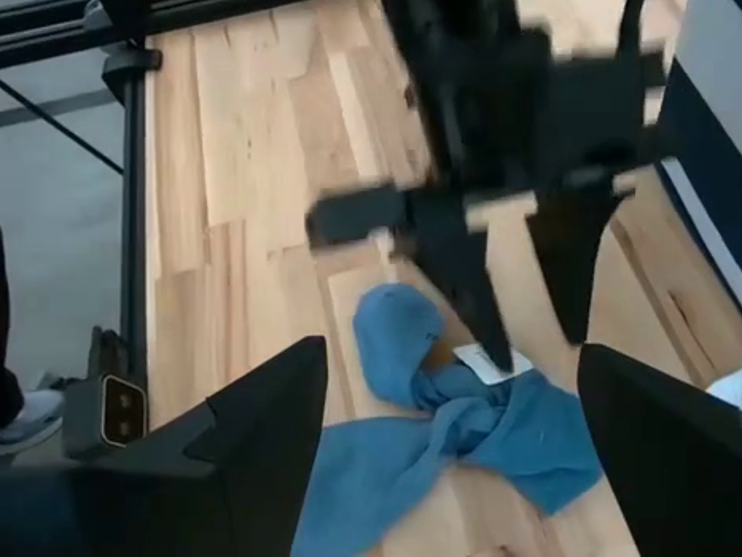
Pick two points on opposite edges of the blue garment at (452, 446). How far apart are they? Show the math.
True span: about 15.2 cm
Edge pixels: (353, 421), (592, 483)
Apparent span = sqrt((592 - 353)^2 + (483 - 421)^2) = 247 px
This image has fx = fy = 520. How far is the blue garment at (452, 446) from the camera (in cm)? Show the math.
Depth = focal length * true span / apparent span = 520 * 15.2 / 247 = 32.0 cm
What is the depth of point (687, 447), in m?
0.073
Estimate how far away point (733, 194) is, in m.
0.330
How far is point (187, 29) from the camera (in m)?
0.557
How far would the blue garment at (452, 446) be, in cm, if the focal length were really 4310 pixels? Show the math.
Depth = focal length * true span / apparent span = 4310 * 15.2 / 247 = 265.2 cm
